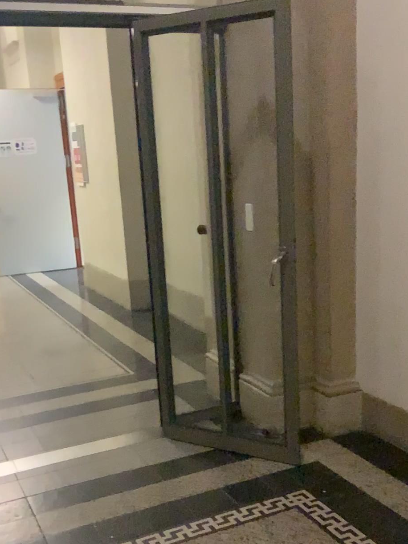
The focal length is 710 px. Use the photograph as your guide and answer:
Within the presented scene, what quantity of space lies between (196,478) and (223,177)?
163 centimetres

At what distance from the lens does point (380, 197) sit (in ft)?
11.4

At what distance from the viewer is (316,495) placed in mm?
3082

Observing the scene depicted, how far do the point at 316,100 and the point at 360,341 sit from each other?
125 centimetres

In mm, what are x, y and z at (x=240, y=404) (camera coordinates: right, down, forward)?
(209, 765, 4042)

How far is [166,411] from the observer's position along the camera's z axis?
3920 mm

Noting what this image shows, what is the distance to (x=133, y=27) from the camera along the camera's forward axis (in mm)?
3475

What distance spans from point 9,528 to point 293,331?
59.3 inches

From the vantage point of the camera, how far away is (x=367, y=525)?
2797mm

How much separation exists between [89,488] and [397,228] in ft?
6.22

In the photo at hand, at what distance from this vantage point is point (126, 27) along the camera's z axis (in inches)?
137

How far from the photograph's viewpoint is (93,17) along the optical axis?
3472 millimetres

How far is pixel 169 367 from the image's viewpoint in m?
4.87

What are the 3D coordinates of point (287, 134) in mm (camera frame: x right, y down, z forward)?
(361, -595, 3122)

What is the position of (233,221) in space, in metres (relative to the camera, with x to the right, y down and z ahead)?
(0.16, -0.28, 3.95)

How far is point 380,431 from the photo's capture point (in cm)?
363
